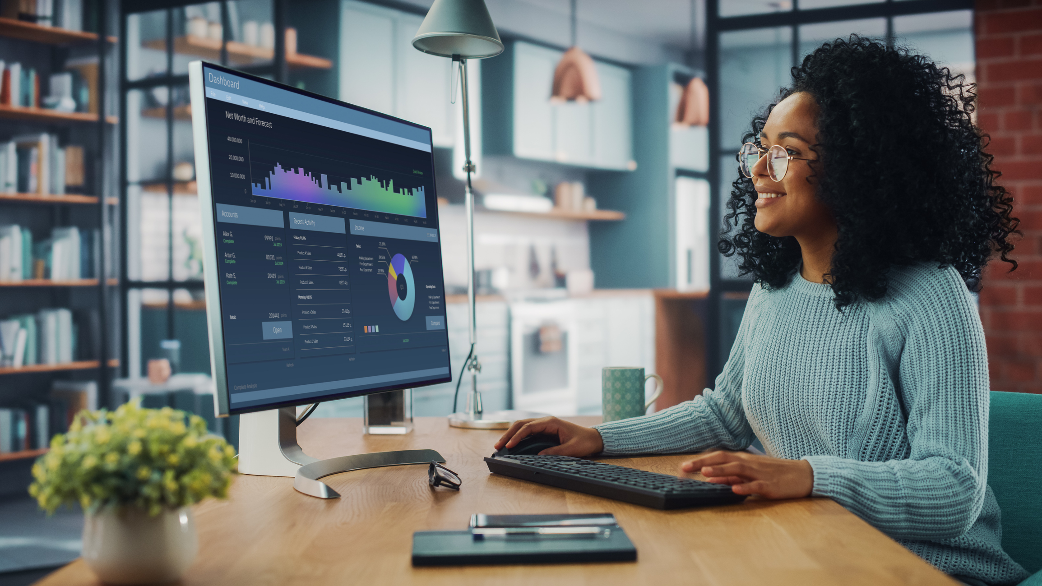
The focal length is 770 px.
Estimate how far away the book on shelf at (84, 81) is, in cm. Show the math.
Opposite edges: (82, 56), (85, 112)
True size ~ 28.4 cm
Apparent size = sqrt((85 - 82)**2 + (112 - 56)**2) = 56 px
Depth = focal length * true size / apparent size = 770 * 28.4 / 56 = 390.5 cm
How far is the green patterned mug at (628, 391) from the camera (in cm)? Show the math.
Opposite edges: (602, 390), (662, 390)
True size ~ 11.4 cm
Apparent size = 662 - 602 = 60 px
Depth = focal length * true size / apparent size = 770 * 11.4 / 60 = 146.3 cm
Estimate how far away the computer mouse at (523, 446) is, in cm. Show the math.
Opposite edges: (493, 456), (550, 433)
True size ~ 9.1 cm
Apparent size = sqrt((550 - 493)**2 + (456 - 433)**2) = 61 px
Depth = focal length * true size / apparent size = 770 * 9.1 / 61 = 114.9 cm
